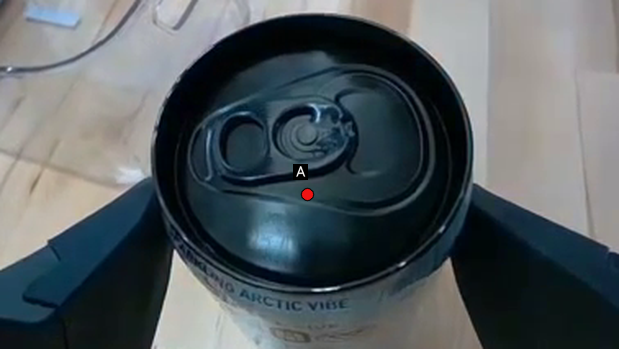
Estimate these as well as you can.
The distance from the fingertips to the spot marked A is 2.2 centimeters.
